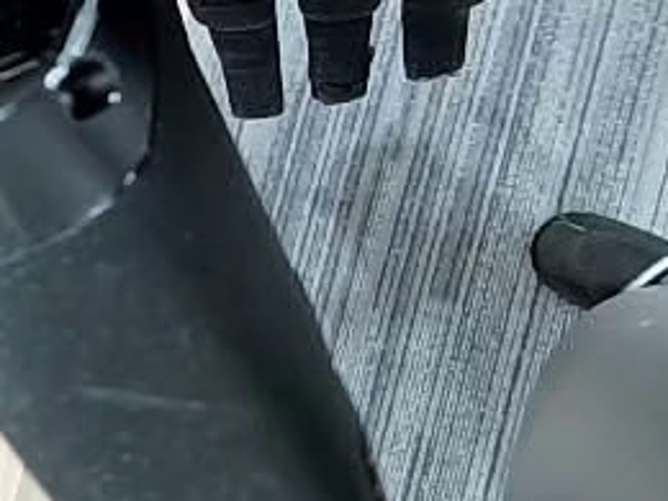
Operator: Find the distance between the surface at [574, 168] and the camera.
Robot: 57 cm
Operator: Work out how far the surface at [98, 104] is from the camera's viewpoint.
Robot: 6 cm
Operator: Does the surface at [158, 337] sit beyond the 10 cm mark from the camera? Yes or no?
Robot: no
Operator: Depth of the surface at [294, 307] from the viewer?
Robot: 9 cm
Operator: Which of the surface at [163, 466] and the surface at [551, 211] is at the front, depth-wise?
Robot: the surface at [163, 466]
